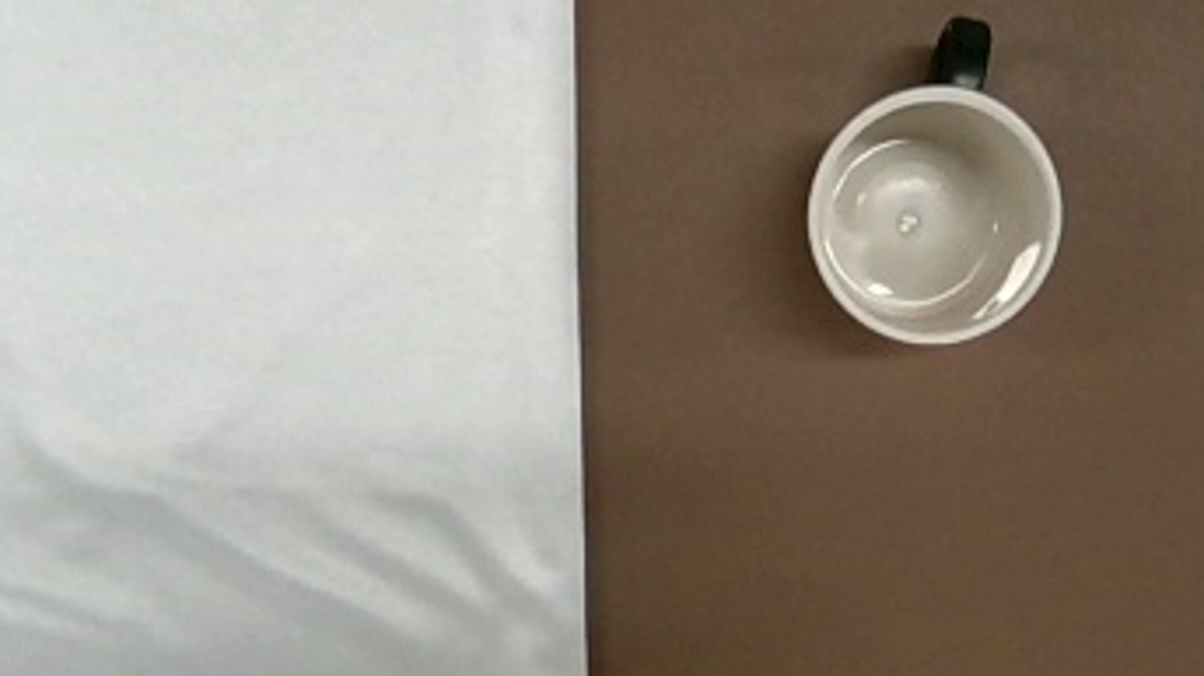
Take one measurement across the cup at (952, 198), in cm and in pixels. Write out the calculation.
True span ≈ 10.4 cm
Edges: (845, 306), (1023, 128)
Span in the image = sqrt((1023 - 845)^2 + (306 - 128)^2) = 252 px
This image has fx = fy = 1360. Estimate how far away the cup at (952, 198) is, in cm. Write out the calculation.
Depth = focal length * true span / span in the image = 1360 * 10.4 / 252 = 56.1 cm
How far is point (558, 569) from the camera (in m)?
0.619
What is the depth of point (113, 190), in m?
0.597
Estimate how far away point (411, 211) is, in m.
0.596
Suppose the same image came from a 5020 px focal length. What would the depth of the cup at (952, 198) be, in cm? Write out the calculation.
Depth = focal length * true span / span in the image = 5020 * 10.4 / 252 = 207.2 cm
